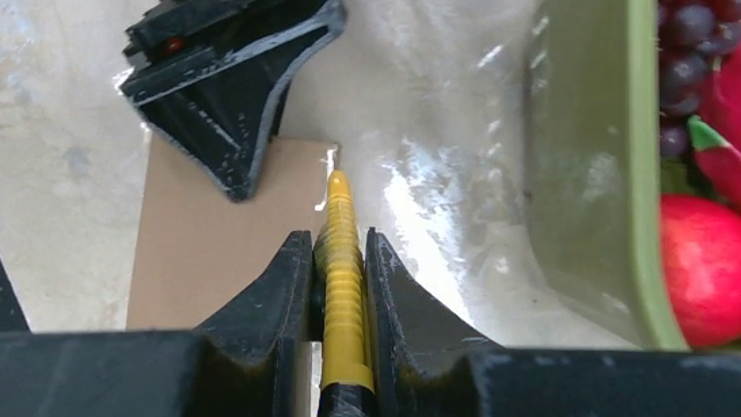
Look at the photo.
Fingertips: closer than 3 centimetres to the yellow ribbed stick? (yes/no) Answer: no
